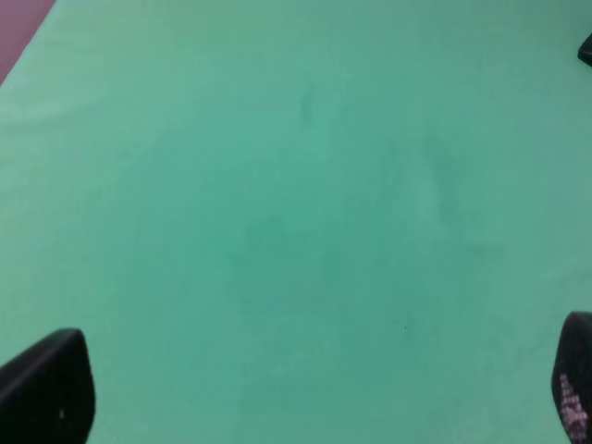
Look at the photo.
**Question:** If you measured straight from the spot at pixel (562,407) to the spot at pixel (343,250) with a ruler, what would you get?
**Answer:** I'd say 0.286 m.

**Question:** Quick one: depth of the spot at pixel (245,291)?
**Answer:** It's about 0.357 m away.

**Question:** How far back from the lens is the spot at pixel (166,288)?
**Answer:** Roughly 0.351 m.

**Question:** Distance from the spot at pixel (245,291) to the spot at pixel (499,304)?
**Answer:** Straight line: 0.170 m.

